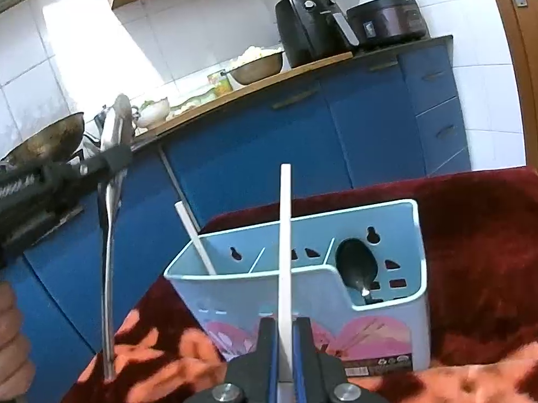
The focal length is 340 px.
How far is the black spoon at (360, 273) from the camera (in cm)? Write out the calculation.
Actual size ≈ 4.4 cm
Endpoints: (345, 240), (370, 295)
Apparent size = √((370 - 345)² + (295 - 240)²) = 60 px
Depth = focal length · actual size / apparent size = 340 · 4.4 / 60 = 24.9 cm
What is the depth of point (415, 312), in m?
0.195
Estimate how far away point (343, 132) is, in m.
0.923
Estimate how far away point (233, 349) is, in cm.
27.0
